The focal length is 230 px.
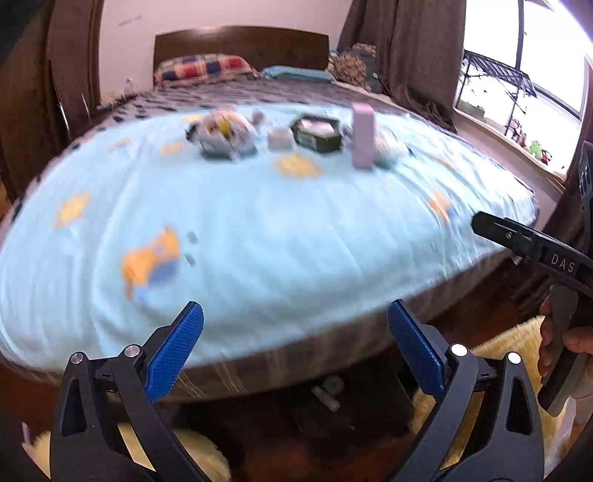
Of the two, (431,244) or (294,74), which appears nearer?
(431,244)

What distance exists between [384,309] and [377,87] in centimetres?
176.1

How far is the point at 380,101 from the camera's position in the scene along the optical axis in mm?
1103

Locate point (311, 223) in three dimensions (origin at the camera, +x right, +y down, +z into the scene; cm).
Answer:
(1.2, -1.3, 18.6)

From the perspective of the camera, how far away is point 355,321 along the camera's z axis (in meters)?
0.167

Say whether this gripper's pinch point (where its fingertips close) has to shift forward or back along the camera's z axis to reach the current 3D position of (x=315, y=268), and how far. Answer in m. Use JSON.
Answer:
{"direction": "forward", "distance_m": 0.030}

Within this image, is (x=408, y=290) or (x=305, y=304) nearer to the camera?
(x=305, y=304)

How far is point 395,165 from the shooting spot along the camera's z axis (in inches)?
11.23

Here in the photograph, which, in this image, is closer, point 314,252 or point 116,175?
point 314,252

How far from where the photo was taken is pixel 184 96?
0.788 m

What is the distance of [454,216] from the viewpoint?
22.0 centimetres

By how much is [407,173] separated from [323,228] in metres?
0.173

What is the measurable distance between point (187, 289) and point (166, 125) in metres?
0.434

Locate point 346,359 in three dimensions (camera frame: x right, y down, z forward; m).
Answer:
(0.051, 0.123, 0.207)

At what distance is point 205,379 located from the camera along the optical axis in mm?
139

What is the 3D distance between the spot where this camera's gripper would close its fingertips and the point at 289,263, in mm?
34

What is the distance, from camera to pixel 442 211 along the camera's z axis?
0.714 ft

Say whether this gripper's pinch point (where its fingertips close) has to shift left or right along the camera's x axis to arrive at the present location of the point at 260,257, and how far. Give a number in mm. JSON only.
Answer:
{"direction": "left", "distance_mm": 25}

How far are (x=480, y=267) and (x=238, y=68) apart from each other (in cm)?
157.9

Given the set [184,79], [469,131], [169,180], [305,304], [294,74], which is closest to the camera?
[305,304]

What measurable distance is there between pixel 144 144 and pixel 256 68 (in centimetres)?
166.0

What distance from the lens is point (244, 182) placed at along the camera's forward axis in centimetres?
22.0

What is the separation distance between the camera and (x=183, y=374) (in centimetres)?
12.7

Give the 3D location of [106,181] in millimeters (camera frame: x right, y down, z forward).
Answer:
(-248, -76, 213)

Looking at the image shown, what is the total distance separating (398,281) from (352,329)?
0.186 ft

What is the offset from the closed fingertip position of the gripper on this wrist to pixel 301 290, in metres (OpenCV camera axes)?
(0.004, 0.000, 0.022)

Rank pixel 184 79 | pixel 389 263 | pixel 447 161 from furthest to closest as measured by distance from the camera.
1. pixel 184 79
2. pixel 447 161
3. pixel 389 263
